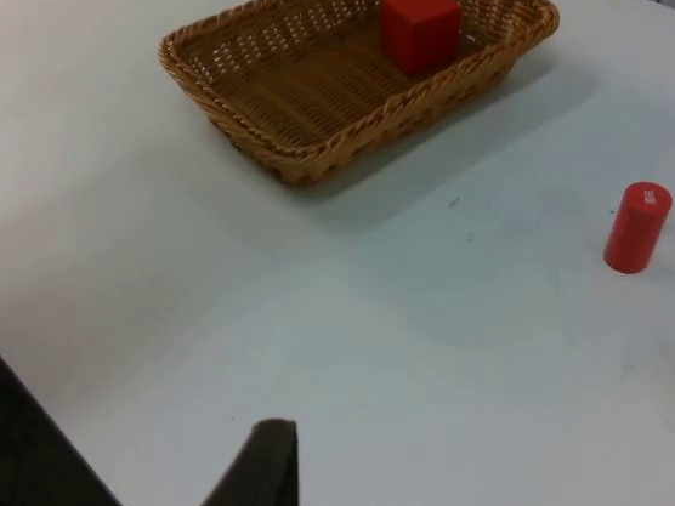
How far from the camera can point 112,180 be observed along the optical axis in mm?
592

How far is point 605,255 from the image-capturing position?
1.708 feet

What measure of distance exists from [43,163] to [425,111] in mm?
314

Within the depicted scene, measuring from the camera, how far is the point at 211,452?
0.426 metres

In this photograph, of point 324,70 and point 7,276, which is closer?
point 7,276

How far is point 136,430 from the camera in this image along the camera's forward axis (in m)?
0.437

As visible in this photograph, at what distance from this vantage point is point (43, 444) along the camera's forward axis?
51.53 inches

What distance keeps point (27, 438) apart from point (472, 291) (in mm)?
1082

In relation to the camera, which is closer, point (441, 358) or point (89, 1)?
point (441, 358)

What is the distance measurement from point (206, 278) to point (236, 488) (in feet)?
1.430

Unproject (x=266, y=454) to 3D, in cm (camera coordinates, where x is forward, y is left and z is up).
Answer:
(10.0, 1.0, -2.7)

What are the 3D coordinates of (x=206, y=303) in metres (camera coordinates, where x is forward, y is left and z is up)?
(0.502, 0.089, -0.035)

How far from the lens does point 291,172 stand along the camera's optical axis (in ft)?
1.782

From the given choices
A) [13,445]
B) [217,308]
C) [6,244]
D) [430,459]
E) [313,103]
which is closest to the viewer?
[430,459]

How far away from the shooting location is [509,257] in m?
0.525

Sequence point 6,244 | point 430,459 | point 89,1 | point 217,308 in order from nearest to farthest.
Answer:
1. point 430,459
2. point 217,308
3. point 6,244
4. point 89,1

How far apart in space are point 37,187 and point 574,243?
0.414 meters

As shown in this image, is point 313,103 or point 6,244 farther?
point 313,103

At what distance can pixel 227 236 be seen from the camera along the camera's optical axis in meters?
0.547

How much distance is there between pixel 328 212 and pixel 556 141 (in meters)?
0.201

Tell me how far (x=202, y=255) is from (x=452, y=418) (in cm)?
21.4

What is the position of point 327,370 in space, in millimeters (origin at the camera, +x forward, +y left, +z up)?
(463, 6, -74)

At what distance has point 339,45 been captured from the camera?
0.692m
